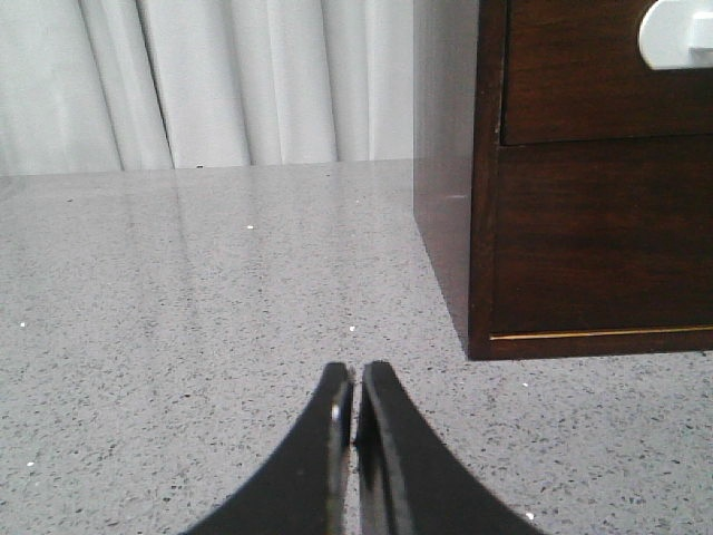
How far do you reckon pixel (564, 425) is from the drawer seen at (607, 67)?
roughly 6.3 in
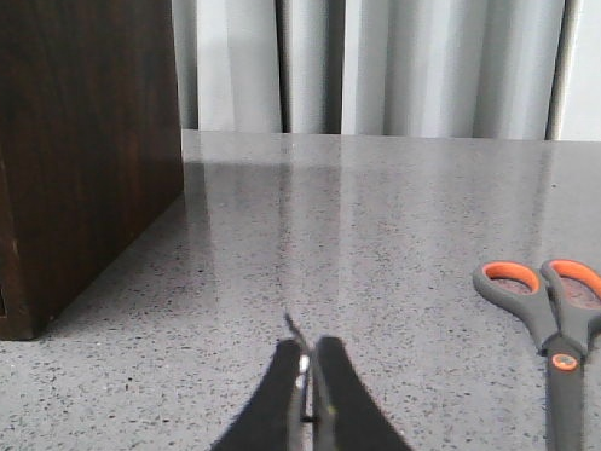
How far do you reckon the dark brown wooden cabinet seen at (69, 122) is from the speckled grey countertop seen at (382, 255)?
roughly 8.5 in
